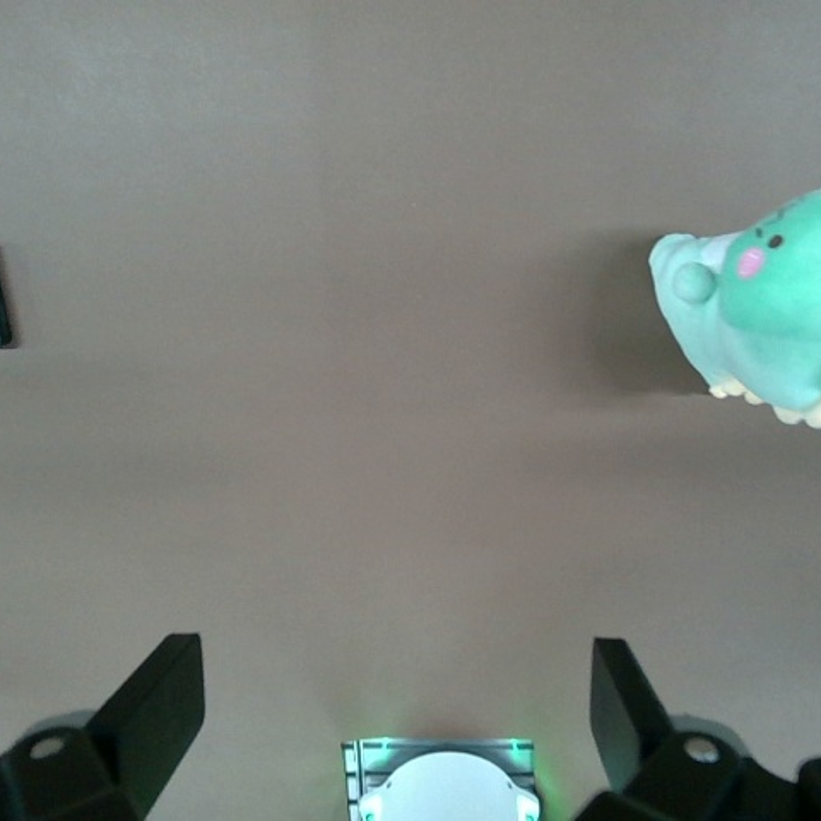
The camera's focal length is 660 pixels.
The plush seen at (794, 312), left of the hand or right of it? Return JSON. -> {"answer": "right"}
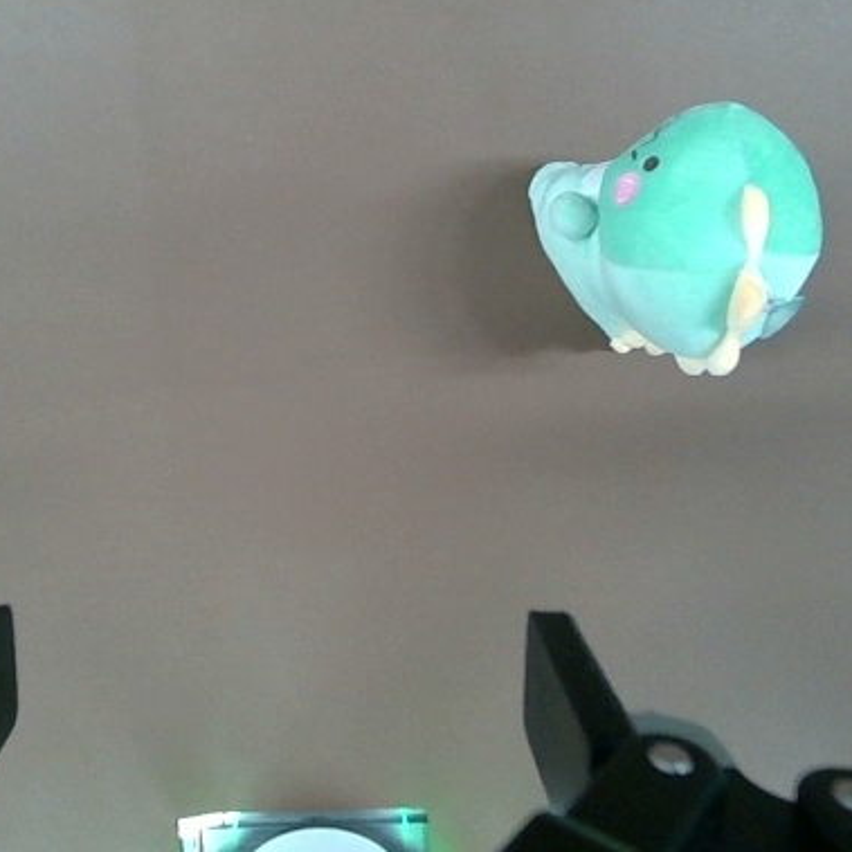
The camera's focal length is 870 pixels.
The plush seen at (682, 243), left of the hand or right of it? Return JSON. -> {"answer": "right"}
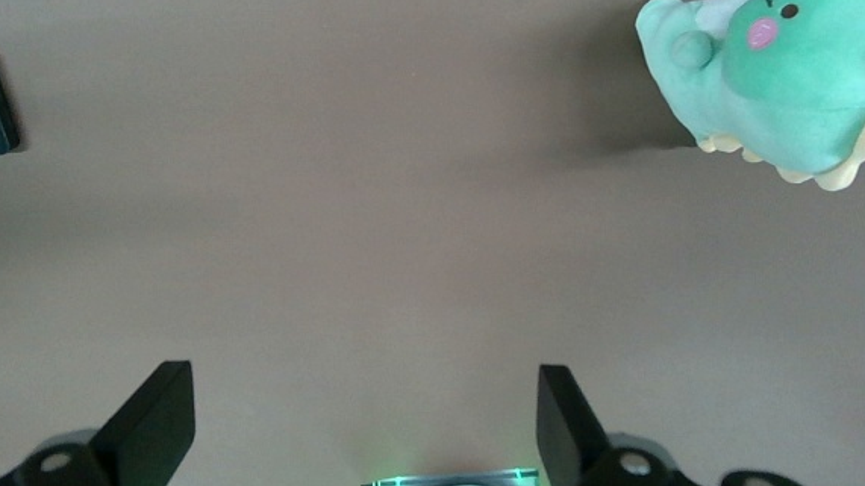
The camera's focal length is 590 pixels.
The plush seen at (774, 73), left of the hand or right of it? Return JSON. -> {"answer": "right"}
